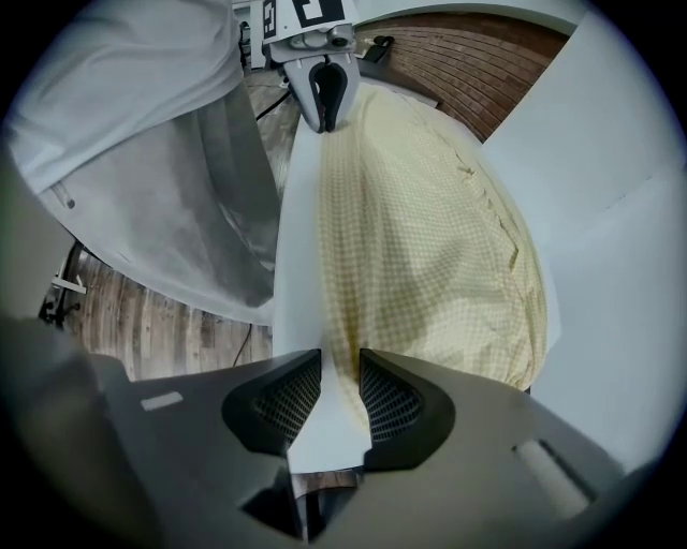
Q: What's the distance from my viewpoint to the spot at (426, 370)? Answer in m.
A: Estimated at 0.070 m.
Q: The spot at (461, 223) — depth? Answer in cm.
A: 16.7 cm or so.
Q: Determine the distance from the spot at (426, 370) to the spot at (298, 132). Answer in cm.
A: Close to 29.8 cm.
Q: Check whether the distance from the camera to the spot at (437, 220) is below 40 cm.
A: Yes.
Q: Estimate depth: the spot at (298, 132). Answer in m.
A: It's about 0.189 m away.
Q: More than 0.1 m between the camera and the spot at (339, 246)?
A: Yes.
